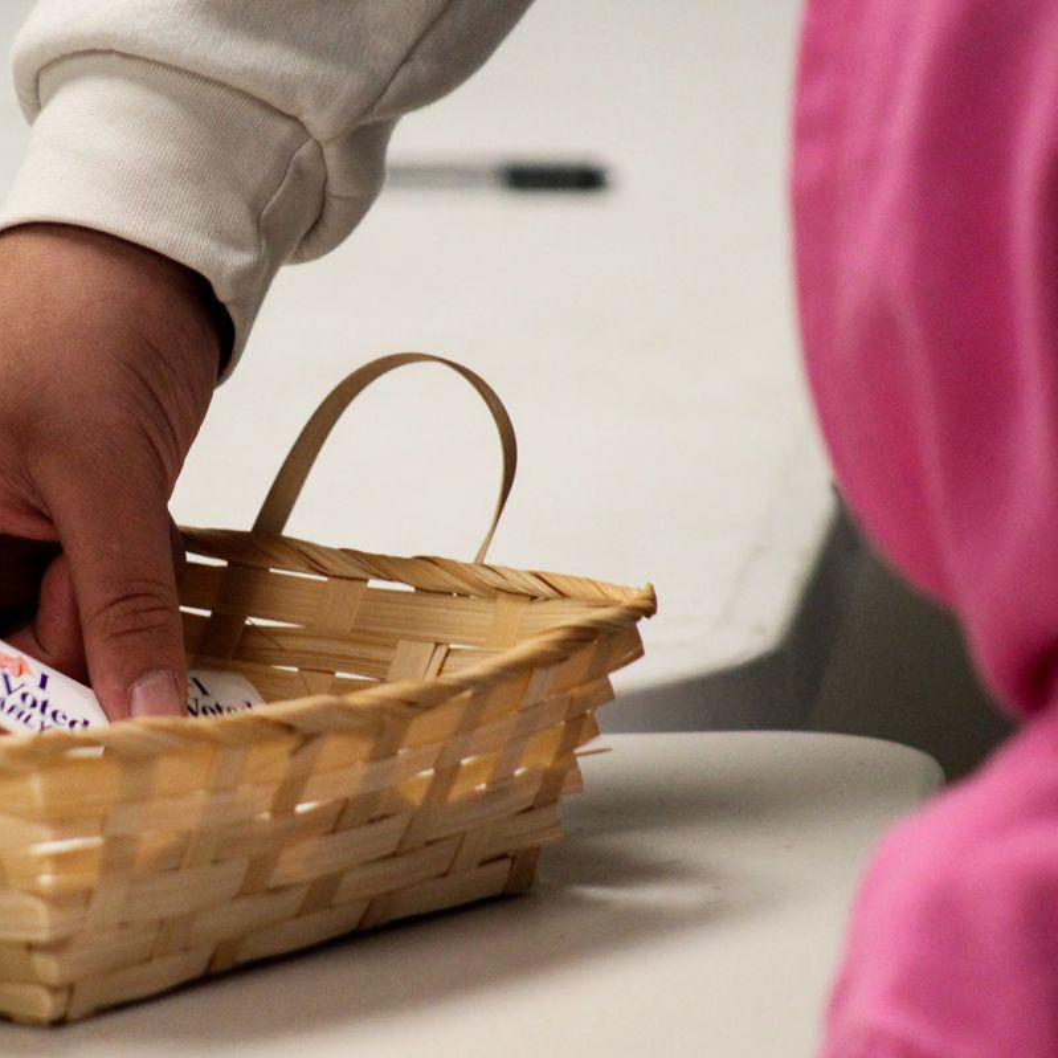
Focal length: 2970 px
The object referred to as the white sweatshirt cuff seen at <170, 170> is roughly 9 cm long.
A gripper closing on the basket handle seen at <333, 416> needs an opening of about 7 cm.
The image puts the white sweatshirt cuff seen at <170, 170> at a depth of 91 cm.
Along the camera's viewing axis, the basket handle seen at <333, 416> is 95 cm out.
